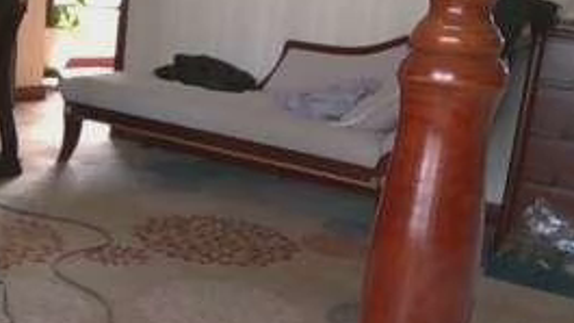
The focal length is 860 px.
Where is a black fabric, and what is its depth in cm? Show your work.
Location: (204, 72)
Opposite edges: (170, 64), (256, 83)
Span in the image = sqrt((256 - 170)^2 + (83 - 64)^2) = 88 px
Physical span ≈ 42.4 cm
Depth = focal length * physical span / span in the image = 860 * 42.4 / 88 = 414.4 cm
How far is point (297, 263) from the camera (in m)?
2.82
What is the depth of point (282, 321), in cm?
232.1
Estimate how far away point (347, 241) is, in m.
3.15
